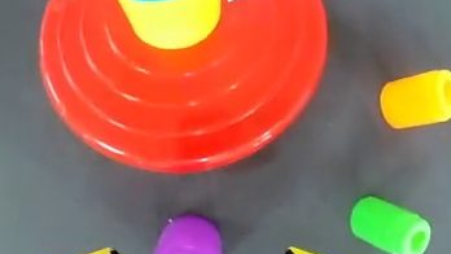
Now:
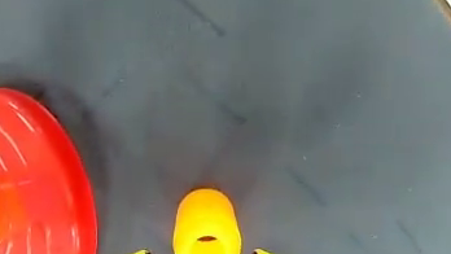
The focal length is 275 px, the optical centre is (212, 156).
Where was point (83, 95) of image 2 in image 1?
out of view
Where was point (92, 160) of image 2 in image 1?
[332, 17]
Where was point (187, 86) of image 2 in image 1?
[403, 8]
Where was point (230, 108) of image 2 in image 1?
[425, 36]
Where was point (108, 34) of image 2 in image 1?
out of view
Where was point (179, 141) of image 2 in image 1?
[396, 38]
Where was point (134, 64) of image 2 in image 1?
out of view
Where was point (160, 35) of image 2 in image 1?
out of view
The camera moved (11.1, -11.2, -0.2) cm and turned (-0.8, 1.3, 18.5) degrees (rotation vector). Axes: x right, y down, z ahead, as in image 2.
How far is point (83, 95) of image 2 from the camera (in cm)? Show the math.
Same point in image 1: out of view, so can't triangulate
Depth ≈ 14.6 cm
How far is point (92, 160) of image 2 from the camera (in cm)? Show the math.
Same point in image 1: (332, 17)
Lens distortion: too large to triangulate
Depth ≈ 14.9 cm
